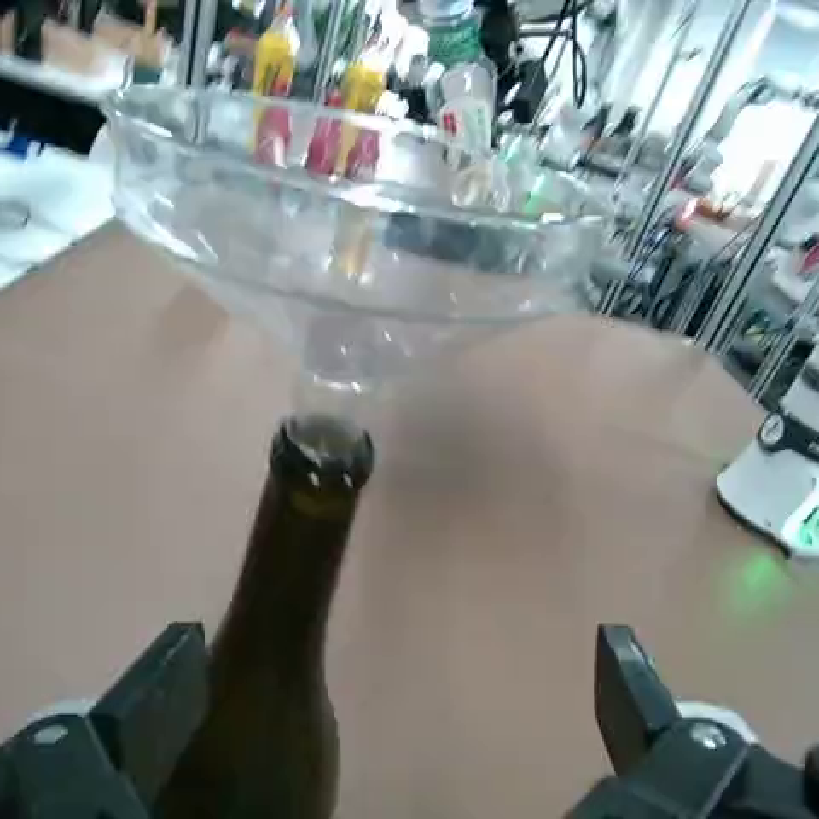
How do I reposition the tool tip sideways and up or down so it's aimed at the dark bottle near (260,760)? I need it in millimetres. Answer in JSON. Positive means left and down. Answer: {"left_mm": 52, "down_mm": 69}
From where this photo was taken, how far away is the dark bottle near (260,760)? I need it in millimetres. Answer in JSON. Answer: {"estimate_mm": 217}
